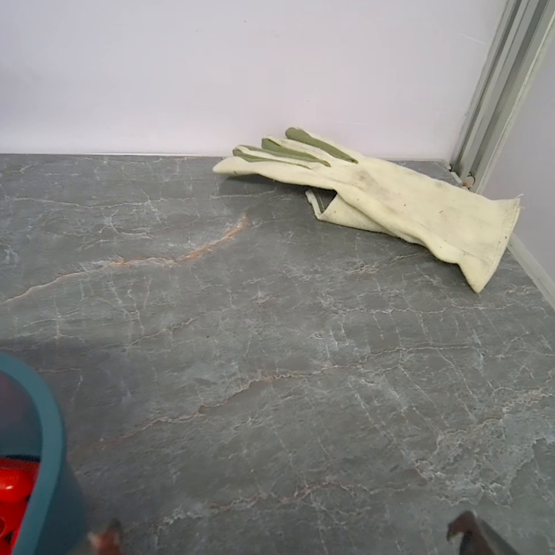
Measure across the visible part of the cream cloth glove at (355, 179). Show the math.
Real span ≈ 24.0 cm
Edges: (264, 137), (506, 248)
Span in pixels = √((506 − 264)² + (248 − 137)²) = 266 px
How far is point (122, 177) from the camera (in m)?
0.35
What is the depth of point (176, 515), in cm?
16.7
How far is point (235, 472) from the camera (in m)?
0.18
